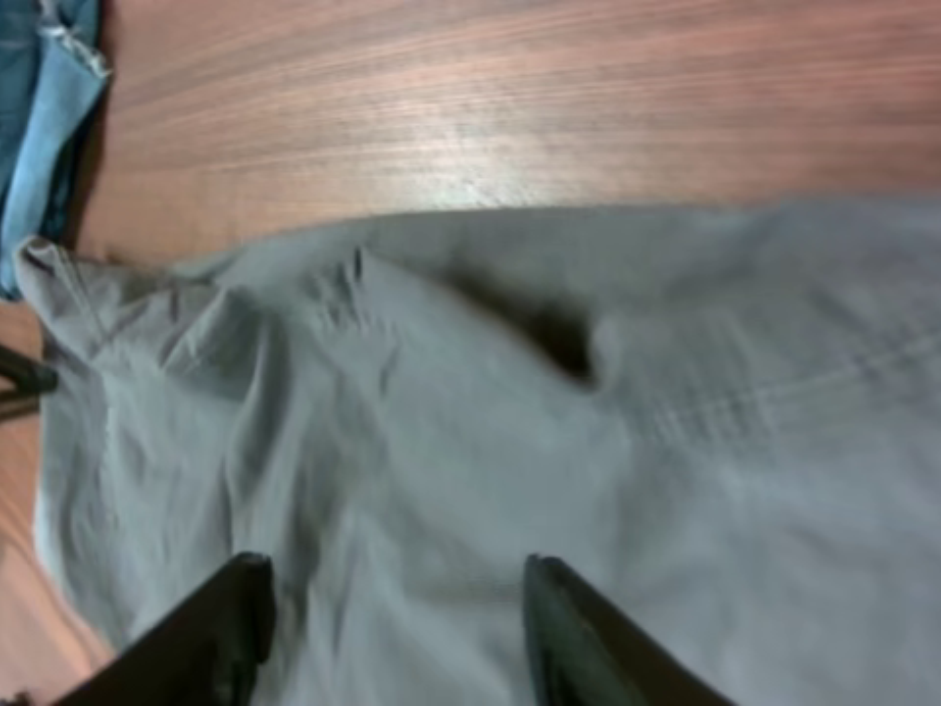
Counting only the direction the gripper points, the grey cloth at (693,399) is ahead of the jaw tips by 80 millimeters.
Laterally, the grey cloth at (693,399) lies away from the gripper tips by 80 millimeters right.
